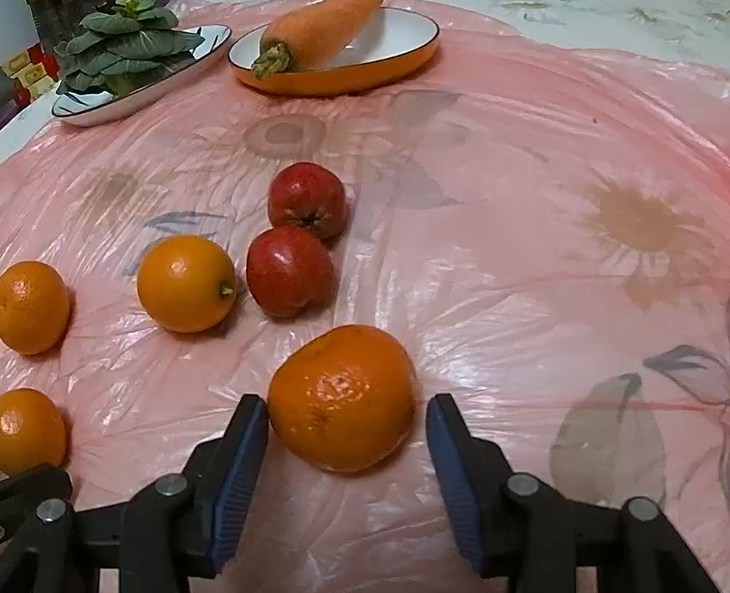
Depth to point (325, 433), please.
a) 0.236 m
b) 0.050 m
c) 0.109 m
c) 0.109 m
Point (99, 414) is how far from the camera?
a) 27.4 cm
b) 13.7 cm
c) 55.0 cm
b) 13.7 cm
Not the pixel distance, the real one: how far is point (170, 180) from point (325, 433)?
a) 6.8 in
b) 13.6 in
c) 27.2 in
a) 6.8 in
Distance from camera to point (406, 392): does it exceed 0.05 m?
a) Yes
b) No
a) Yes
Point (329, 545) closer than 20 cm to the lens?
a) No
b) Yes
b) Yes
